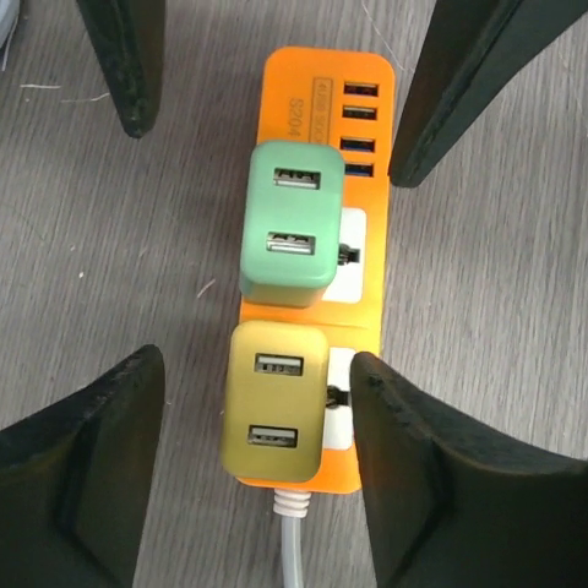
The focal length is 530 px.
Does the TCP fall short of the green plug @ (295,186) after 0.015 m along its heading?
=> Yes
how much distance between gripper fingers and the yellow plug @ (281,349)
=> About 0.017 m
how far r the fingers from the orange power strip
=> About 0.105 m
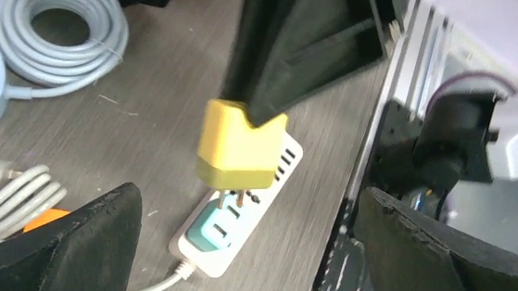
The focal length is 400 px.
Does the TCP fall short of the white socket strip @ (210,262) after 0.12 m along its heading?
=> No
how much distance between gripper fingers and the yellow plug @ (240,148)
=> About 0.058 m
